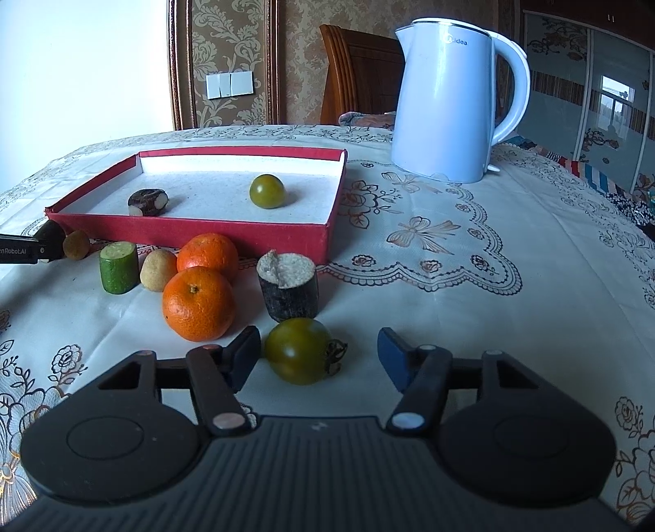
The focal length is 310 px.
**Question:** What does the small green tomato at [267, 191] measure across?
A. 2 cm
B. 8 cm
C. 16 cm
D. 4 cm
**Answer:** D

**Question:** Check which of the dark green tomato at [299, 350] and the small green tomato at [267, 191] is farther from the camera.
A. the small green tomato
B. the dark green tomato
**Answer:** A

